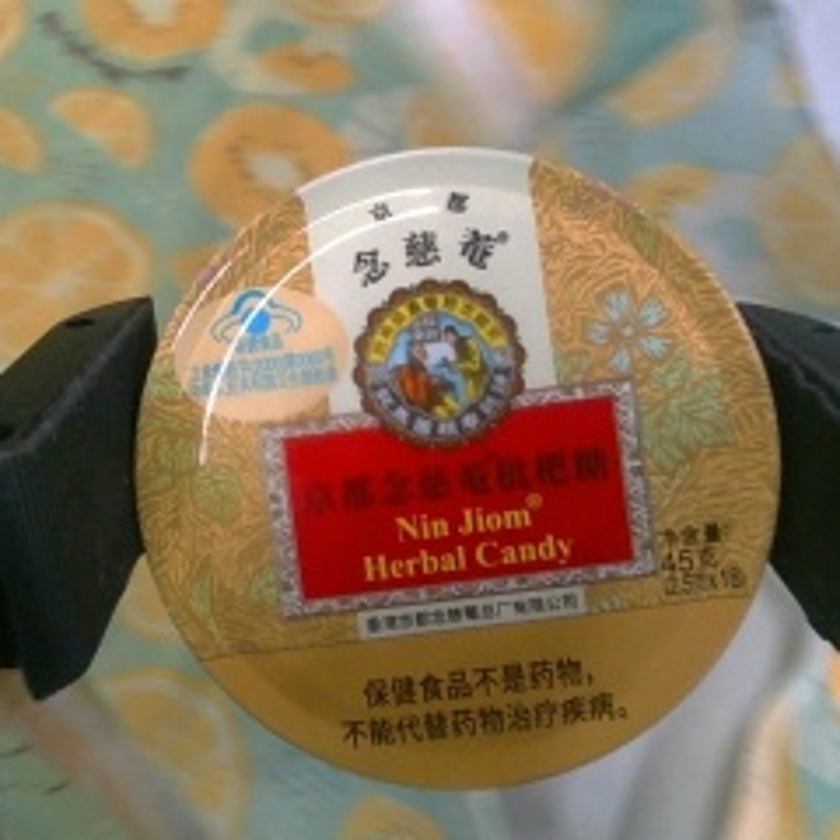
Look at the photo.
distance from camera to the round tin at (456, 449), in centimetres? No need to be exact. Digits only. 7
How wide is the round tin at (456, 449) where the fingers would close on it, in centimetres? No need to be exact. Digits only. 6
